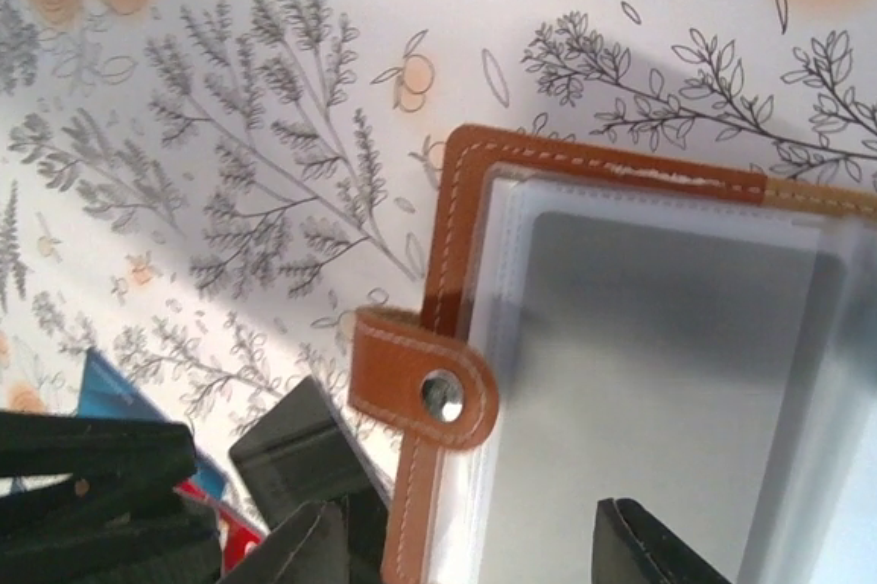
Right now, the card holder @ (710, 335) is 5.4 cm from the gripper tips.
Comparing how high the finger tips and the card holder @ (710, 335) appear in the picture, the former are lower.
